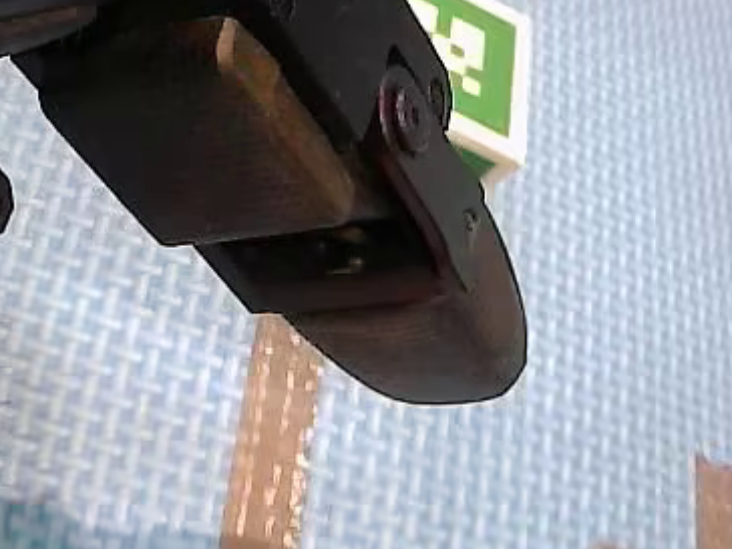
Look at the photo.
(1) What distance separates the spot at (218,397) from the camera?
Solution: 0.195 meters
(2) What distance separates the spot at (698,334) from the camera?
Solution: 0.255 meters
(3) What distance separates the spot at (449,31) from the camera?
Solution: 0.207 meters
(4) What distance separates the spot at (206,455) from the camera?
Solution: 0.190 meters
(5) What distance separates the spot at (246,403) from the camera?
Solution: 0.197 meters
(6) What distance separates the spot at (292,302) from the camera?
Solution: 0.136 meters
